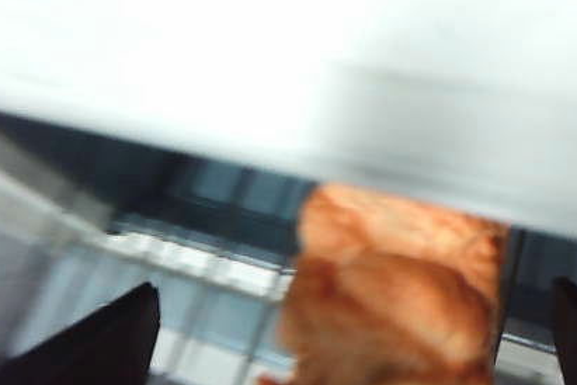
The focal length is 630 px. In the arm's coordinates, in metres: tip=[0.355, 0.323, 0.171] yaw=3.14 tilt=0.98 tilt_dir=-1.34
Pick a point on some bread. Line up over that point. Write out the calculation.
Bread: at (386, 364)
Spot straight below the gripper: (358, 301)
Gap right in the picture ≈ 0.012 m
Gap up in the picture ≈ -0.019 m
Picture right, in the arm's axes = (cos(yaw), sin(yaw)) = (cos(3.14), sin(3.14)) = (-1.000, 0.002)
Picture up, in the arm's axes = (-sin(yaw), cos(yaw)) = (-0.002, -1.000)
Move = gap right × picture right + gap up × picture up = 0.012 × (-1.000, 0.002) + (-0.019) × (-0.002, -1.000) = (-0.012, 0.019) m
Goal = tip + move = (0.355, 0.323) + (-0.012, 0.019) = (0.343, 0.342) m
Distance to move = √((-0.012)² + 0.019²) = 0.022 m
Lined up before moving (within 0.02 m)? 0.022 ≥ 0.02, so no
